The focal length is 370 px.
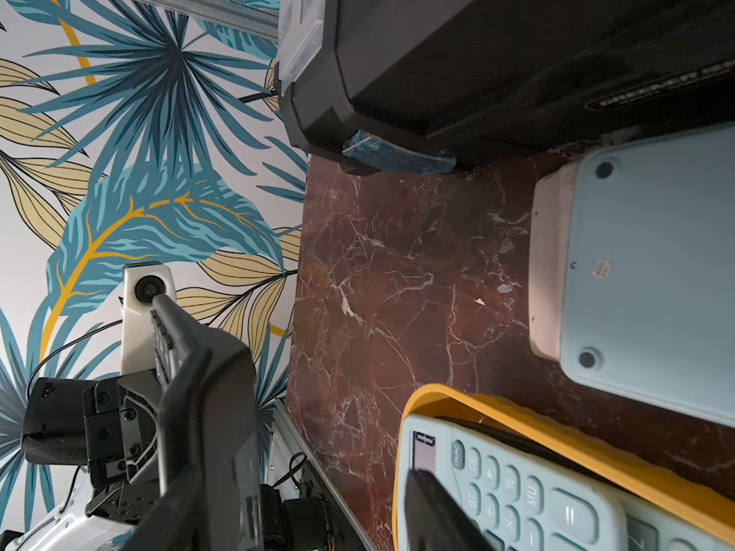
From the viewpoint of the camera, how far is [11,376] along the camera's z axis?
555 mm

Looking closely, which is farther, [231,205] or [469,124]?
[231,205]

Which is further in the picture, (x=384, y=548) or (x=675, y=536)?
(x=384, y=548)

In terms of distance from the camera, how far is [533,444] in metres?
0.27

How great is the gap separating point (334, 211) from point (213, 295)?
0.32 meters

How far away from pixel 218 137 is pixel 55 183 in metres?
0.30

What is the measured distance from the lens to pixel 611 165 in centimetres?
21.5

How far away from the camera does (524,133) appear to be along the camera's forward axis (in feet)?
0.82

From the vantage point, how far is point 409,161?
10.79 inches

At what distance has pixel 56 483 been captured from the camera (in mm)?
609

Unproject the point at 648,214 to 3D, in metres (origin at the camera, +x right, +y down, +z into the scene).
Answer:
(0.129, -0.027, 0.202)

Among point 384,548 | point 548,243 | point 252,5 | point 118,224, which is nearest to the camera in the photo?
point 548,243

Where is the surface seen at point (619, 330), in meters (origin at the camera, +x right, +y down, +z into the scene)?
(0.121, 0.025, 0.209)

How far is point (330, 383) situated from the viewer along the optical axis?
587 mm

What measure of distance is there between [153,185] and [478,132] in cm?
64.0

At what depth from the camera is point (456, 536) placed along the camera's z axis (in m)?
0.07

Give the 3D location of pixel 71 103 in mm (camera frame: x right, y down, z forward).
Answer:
(-519, -284, 568)

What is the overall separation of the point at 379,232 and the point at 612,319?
31.0 centimetres

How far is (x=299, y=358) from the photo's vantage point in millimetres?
714

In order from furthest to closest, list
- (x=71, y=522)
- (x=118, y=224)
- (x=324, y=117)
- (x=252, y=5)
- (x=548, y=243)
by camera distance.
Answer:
(x=252, y=5) → (x=118, y=224) → (x=71, y=522) → (x=548, y=243) → (x=324, y=117)

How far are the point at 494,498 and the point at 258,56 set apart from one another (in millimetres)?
790

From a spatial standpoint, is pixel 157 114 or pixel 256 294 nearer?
pixel 157 114

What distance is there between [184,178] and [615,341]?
0.70 meters
